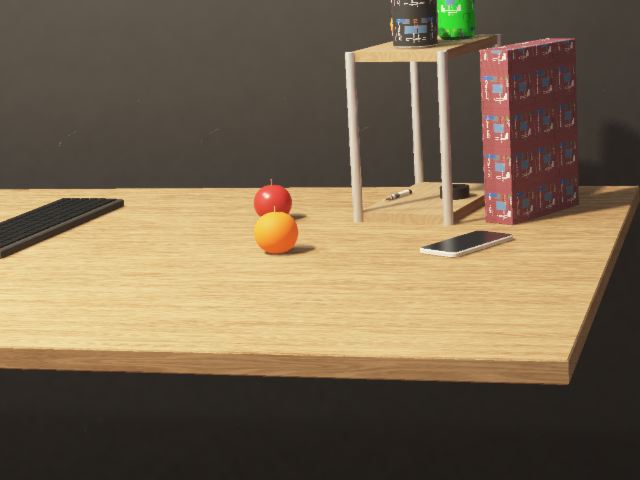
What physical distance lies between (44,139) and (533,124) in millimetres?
1227

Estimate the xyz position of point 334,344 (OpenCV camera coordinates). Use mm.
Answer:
(18, 127, 1885)

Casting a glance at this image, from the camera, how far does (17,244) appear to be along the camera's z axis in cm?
252.2

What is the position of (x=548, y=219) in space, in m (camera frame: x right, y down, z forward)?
(0.375, -0.034, 2.545)

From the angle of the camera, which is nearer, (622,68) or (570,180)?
(570,180)

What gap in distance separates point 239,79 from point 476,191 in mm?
666

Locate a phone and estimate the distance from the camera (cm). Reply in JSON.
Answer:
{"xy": [466, 244], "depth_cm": 235.6}

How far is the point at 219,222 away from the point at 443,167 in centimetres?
41.3

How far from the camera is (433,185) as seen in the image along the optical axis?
9.251 ft

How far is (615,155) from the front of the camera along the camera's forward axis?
118.20 inches

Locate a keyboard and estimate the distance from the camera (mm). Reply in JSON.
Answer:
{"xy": [51, 221], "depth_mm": 2680}

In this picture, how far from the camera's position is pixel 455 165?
309.1cm

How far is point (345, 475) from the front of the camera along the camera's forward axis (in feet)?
10.83

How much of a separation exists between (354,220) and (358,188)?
0.182 feet

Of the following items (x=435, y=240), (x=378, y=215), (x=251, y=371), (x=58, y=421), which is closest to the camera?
(x=251, y=371)

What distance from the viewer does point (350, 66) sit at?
255.3 cm

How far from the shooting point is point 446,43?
261.9 cm

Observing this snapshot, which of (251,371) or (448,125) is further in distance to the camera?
(448,125)

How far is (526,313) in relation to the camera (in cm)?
197.7
